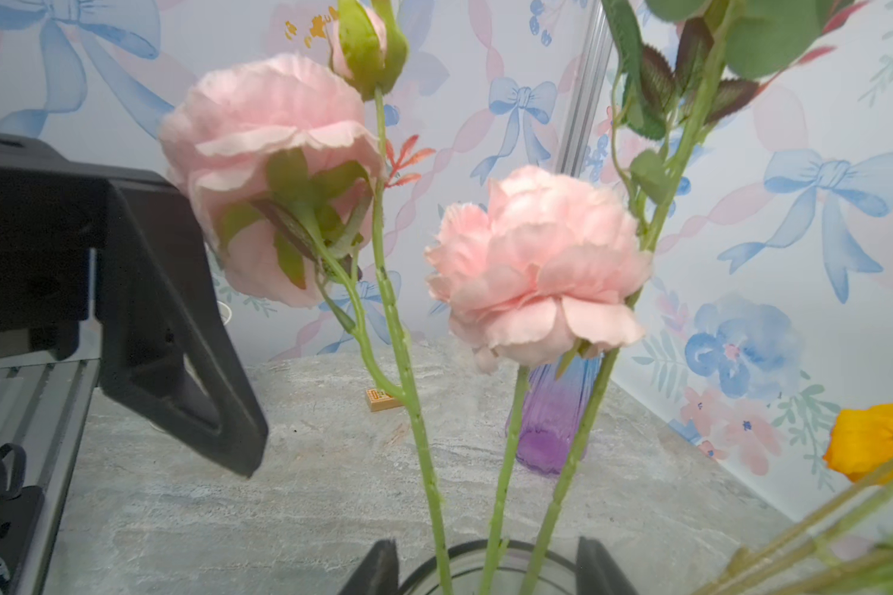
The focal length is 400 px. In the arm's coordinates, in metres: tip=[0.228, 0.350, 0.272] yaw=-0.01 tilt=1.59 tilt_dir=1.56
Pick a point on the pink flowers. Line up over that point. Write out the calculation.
Pink flowers: pixel (539, 266)
Spot straight below the gripper: below the image
Gap right in the image ≈ 0.003 m
Gap up in the image ≈ 0.048 m
Image right, in the arm's axes = (cos(yaw), sin(yaw)) = (cos(-0.01), sin(-0.01)) = (1.000, -0.010)
Image up, in the arm's axes = (-sin(yaw), cos(yaw)) = (0.010, 1.000)
Move = gap right · image right + gap up · image up = 0.003 · (1.000, -0.010) + 0.048 · (0.010, 1.000) = (0.003, 0.048) m
Goal = tip + move = (0.228, 0.350) + (0.003, 0.048) = (0.231, 0.398) m
Length of the move = √(0.003² + 0.048²) = 0.048 m
Lined up before moving (within 0.02 m)? 0.048 ≥ 0.02, so no
